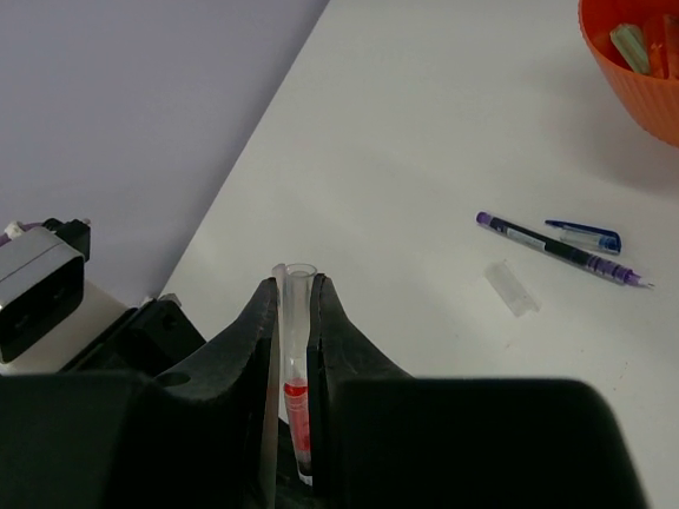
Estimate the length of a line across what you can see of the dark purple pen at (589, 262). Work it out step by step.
Actual span ≈ 12.1 cm
Endpoints: (477, 218), (652, 287)
Span in pixels = √((652 - 477)² + (287 - 218)²) = 188 px
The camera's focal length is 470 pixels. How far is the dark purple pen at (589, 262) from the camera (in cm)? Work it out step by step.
Distance from the camera = focal length × actual span / span in pixels = 470 × 12.1 / 188 = 30.2 cm
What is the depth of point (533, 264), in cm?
31.3
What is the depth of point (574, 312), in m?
0.284
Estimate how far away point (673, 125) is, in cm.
23.9
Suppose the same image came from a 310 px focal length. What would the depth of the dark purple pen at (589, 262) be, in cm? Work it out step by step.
Distance from the camera = focal length × actual span / span in pixels = 310 × 12.1 / 188 = 20.0 cm
